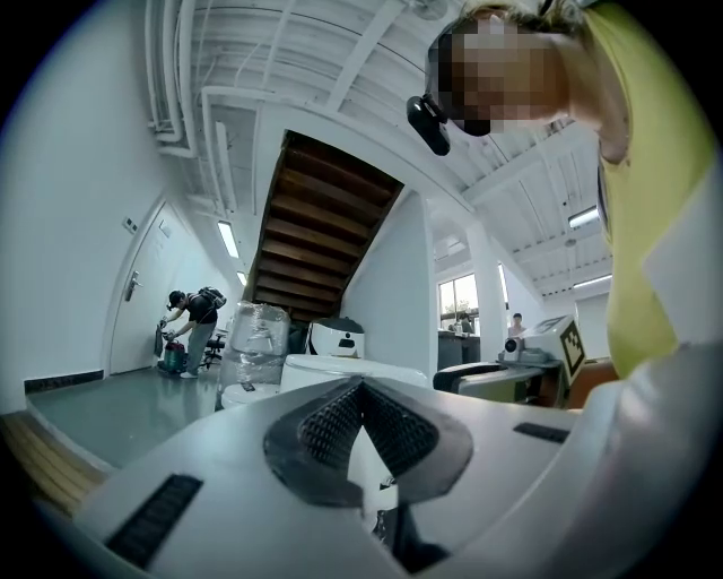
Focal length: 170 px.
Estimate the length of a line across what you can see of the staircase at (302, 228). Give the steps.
True size ~ 130.9 cm
Edges: (265, 212), (364, 255)
Apparent size = sqrt((364 - 265)**2 + (255 - 212)**2) = 108 px
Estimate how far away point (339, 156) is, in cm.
147.5
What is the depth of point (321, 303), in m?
2.751
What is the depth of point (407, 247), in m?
1.652
